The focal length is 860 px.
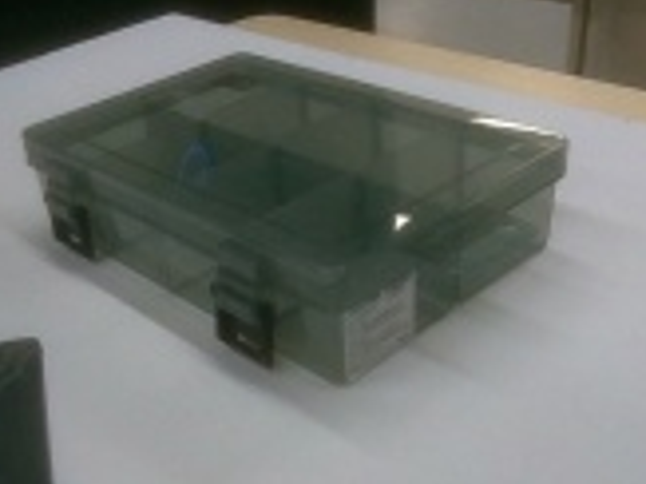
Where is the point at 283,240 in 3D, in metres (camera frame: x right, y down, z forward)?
(-0.013, 0.000, 0.290)

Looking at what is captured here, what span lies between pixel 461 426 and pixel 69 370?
0.140 meters

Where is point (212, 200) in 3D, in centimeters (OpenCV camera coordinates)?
(-4.1, -1.5, 31.6)

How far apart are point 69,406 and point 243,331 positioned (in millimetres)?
65

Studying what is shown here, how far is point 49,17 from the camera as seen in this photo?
1062 millimetres

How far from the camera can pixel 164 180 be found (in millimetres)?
328

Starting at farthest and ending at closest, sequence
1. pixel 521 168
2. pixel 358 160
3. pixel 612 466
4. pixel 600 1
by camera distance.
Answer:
pixel 600 1, pixel 358 160, pixel 521 168, pixel 612 466

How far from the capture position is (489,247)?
12.73 inches

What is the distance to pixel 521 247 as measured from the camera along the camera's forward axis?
0.343 m

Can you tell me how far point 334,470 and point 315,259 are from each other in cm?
6.6

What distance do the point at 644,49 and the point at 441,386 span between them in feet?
6.096

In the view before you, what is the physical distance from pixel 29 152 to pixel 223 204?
0.390ft

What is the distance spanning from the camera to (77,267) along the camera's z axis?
367mm

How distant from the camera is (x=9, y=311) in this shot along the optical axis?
33.9cm

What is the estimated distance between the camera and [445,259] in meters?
0.300

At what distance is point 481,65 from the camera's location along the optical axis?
622mm

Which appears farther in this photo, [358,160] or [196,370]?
[358,160]

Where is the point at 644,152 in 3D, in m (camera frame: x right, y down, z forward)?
(0.157, -0.043, 0.432)

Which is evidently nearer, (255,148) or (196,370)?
(196,370)

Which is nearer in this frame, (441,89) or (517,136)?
(517,136)

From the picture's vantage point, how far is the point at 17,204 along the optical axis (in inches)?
16.70

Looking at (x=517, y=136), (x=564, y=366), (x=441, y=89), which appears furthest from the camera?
(x=441, y=89)

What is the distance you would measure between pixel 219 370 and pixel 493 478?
0.102 meters
